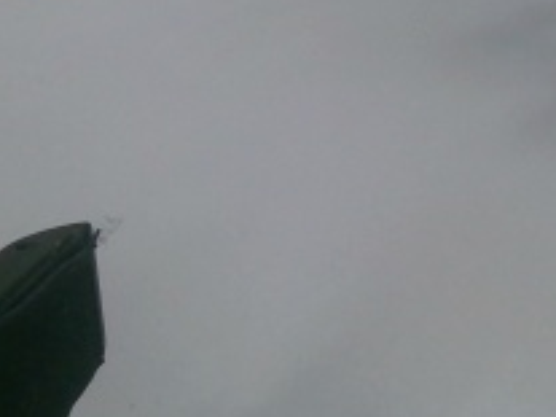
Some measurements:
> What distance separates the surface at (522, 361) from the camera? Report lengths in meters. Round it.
About 0.20 meters from the camera.
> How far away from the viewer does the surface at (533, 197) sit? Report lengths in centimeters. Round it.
The depth is 26 centimeters.
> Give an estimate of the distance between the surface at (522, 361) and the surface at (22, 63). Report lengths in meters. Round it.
Estimated: 0.29 meters.
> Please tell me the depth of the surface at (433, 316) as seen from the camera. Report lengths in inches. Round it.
That's 8 inches.
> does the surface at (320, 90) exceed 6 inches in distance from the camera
yes
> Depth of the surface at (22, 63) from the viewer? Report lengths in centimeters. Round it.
Roughly 32 centimeters.
